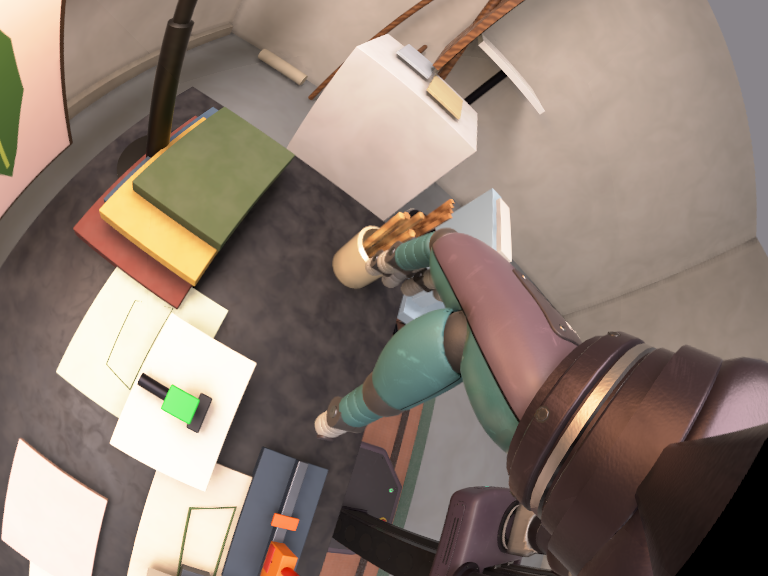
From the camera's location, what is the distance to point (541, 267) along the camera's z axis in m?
3.08

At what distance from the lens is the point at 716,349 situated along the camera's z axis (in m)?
1.64

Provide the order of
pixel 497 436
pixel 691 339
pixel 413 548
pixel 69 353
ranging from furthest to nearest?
1. pixel 691 339
2. pixel 413 548
3. pixel 69 353
4. pixel 497 436

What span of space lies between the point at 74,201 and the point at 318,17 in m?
2.25

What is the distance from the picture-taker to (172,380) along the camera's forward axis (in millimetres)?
308

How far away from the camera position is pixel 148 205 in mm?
379

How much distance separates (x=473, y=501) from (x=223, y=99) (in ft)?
7.51

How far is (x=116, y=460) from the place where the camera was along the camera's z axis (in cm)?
28.2

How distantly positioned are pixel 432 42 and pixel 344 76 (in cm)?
110.8

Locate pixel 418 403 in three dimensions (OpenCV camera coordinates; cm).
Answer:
(1.4, 4.5, 11.2)

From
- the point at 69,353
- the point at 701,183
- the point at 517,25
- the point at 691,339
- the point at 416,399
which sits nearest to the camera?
the point at 416,399

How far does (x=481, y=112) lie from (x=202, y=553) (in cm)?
266.5

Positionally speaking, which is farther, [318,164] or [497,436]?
[318,164]

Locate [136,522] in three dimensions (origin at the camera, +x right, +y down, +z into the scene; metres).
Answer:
(-0.393, 0.372, 0.256)

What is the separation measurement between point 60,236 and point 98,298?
16.0 cm

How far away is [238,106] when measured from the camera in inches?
61.35

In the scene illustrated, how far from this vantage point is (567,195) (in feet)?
7.51

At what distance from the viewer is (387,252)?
0.19 m

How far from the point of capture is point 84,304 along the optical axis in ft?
1.06

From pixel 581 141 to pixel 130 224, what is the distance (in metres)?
2.70

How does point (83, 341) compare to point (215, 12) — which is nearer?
point (83, 341)

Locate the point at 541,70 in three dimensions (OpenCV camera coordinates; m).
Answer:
(1.114, -1.538, 1.542)
